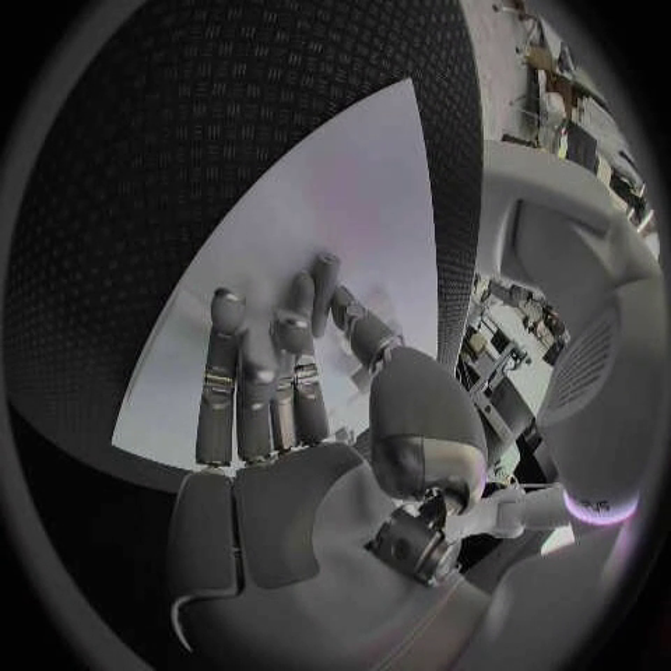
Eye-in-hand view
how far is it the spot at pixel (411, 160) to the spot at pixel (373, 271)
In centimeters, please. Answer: 7.4 centimeters
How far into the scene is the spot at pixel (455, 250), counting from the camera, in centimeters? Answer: 17.9 centimeters
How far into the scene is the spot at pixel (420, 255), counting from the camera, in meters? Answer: 0.156 meters
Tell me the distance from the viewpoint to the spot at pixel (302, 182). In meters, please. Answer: 0.089 meters
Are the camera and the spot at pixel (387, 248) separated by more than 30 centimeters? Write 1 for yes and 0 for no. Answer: 0
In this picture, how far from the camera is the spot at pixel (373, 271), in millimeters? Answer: 144 millimeters
